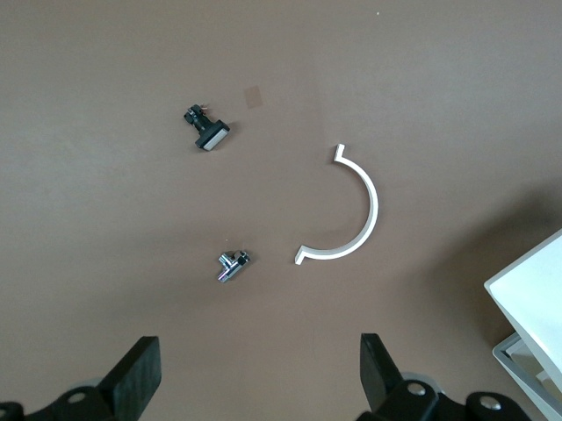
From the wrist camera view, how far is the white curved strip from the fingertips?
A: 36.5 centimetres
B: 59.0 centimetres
A

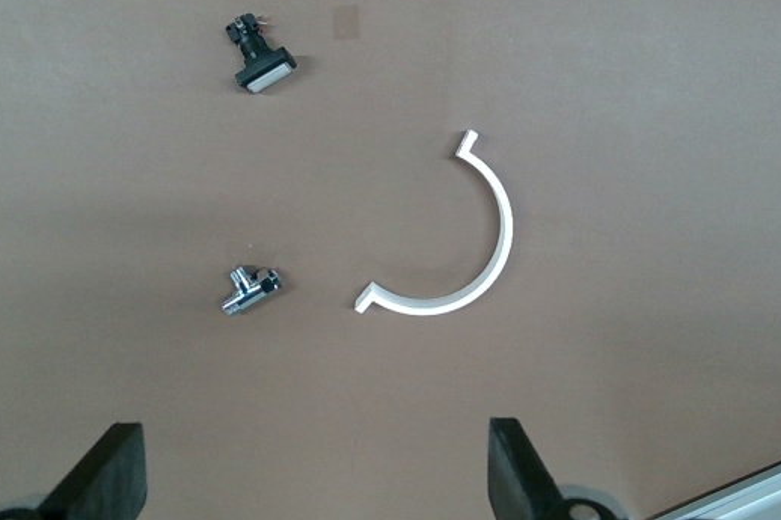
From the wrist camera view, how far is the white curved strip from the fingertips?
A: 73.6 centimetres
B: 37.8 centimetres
B

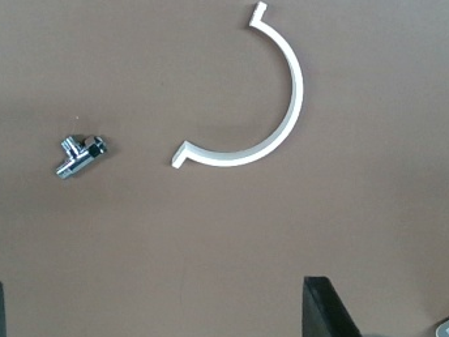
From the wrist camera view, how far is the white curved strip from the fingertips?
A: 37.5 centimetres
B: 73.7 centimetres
A

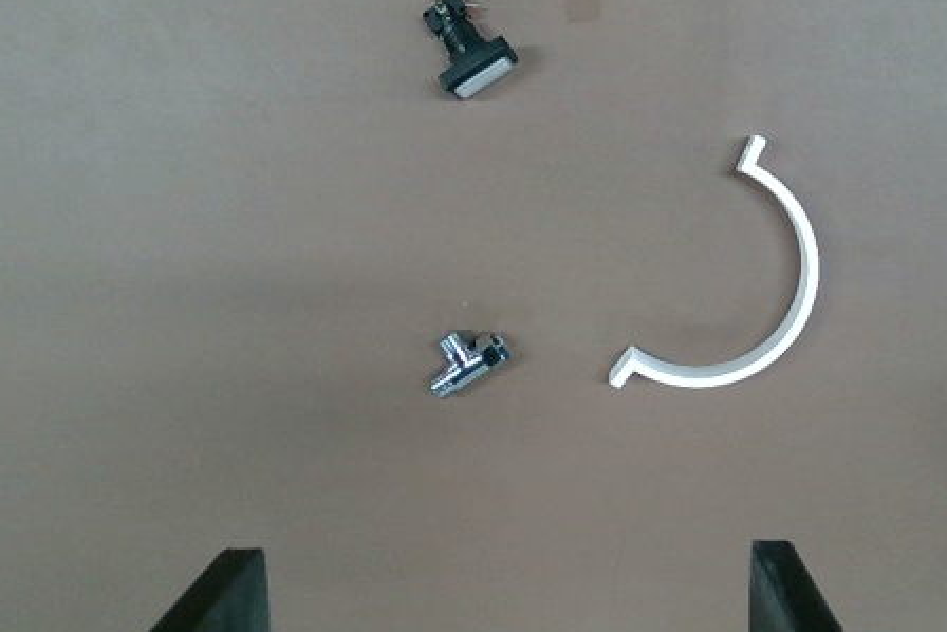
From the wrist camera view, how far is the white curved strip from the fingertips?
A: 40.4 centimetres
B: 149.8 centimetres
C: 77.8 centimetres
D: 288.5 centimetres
A

